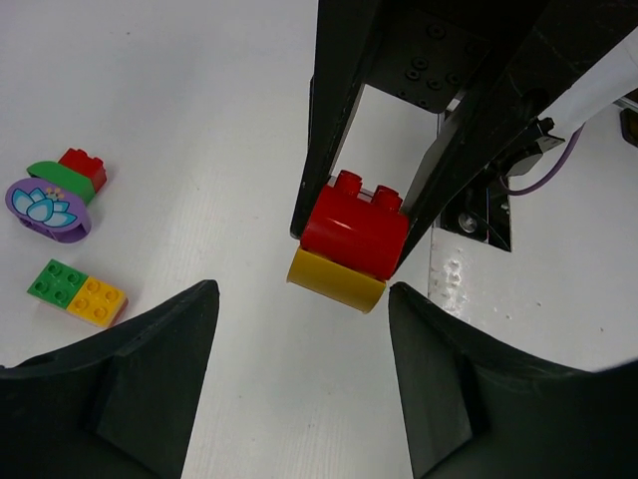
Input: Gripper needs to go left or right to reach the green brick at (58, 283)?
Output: left
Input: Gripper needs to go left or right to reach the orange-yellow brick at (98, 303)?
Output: left
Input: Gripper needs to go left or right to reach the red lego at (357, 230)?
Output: right
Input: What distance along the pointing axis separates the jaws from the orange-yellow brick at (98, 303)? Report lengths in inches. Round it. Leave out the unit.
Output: 3
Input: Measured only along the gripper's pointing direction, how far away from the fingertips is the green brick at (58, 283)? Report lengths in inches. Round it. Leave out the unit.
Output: 3
